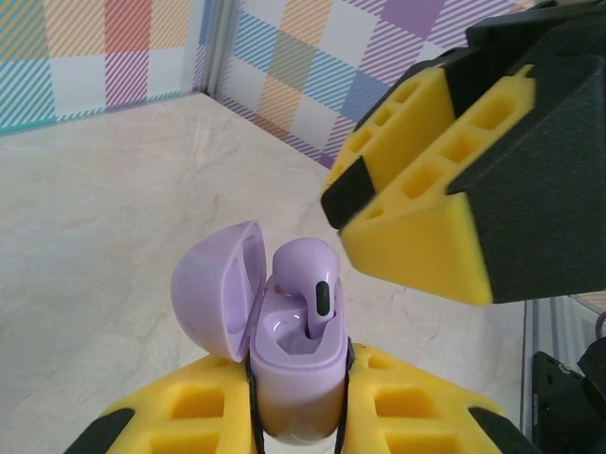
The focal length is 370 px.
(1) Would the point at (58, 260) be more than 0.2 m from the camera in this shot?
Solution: Yes.
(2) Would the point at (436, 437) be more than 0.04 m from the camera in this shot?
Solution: Yes.
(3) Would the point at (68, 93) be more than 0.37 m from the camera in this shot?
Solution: Yes.
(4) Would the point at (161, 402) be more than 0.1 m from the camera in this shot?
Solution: No.
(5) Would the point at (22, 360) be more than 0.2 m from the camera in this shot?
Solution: Yes.
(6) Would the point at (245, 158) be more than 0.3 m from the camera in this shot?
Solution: Yes.
